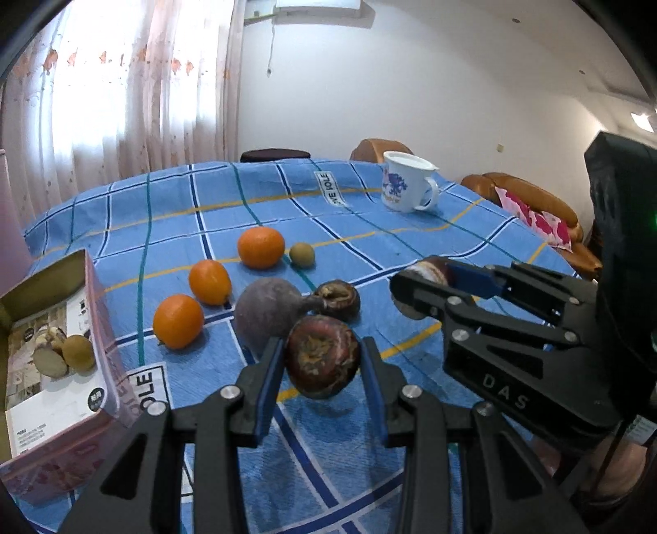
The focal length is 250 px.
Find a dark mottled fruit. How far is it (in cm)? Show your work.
Location: (322, 349)
Edges: (303, 395), (337, 319)
Apparent span = sqrt((337 - 303)**2 + (395 - 319)**2) = 83 px
True span ~ 4.0 cm
Depth = focal length * true span / apparent span = 250 * 4.0 / 83 = 12.0 cm
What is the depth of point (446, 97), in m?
1.802
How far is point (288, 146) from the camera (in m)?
2.247
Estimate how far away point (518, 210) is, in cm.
169.4
